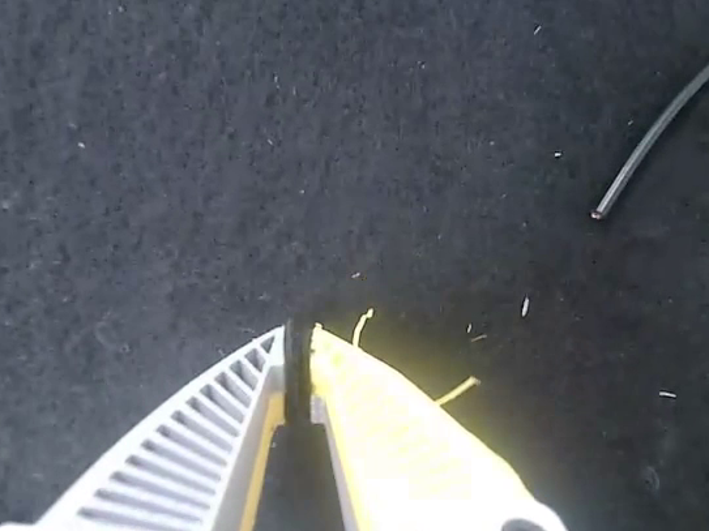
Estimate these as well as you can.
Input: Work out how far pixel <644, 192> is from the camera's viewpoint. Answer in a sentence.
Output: Relative to the camera, pixel <644, 192> sits at a depth of 13.9 centimeters.
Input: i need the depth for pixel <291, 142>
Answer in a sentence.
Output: From the lens, pixel <291, 142> is about 13.6 centimeters away.
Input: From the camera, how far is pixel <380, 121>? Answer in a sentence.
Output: In camera coordinates, pixel <380, 121> has a depth of 13.7 centimeters.
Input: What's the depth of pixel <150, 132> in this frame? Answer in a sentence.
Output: From the viewpoint of this photo, pixel <150, 132> is 13.5 centimeters away.
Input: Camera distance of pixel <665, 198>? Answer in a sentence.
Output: The camera is separated from pixel <665, 198> by 13.9 centimeters.
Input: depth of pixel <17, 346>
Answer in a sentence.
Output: The estimated depth of pixel <17, 346> from the camera is 13.2 centimeters.
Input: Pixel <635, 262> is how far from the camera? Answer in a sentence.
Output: From the viewpoint of this photo, pixel <635, 262> is 13.7 centimeters away.
